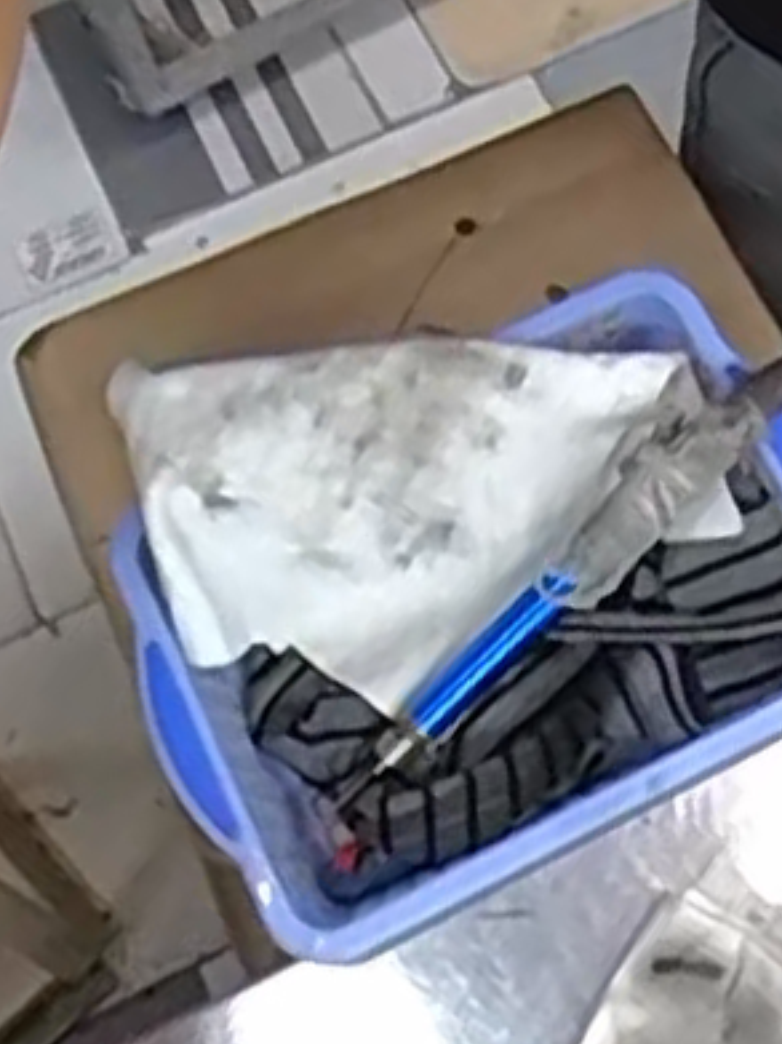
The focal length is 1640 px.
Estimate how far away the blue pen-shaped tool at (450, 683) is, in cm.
56.0
